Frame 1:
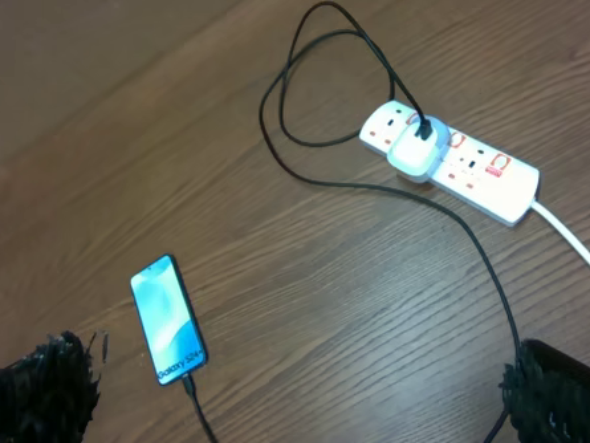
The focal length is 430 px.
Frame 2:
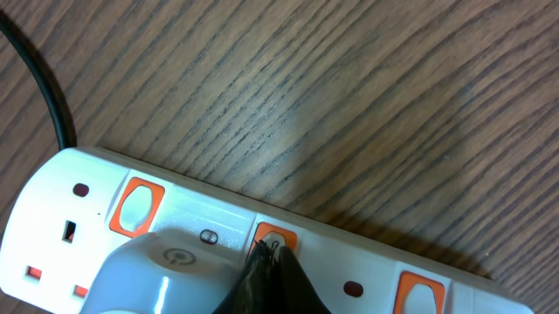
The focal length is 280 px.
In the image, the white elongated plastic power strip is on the left.
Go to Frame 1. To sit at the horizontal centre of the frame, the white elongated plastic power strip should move left.
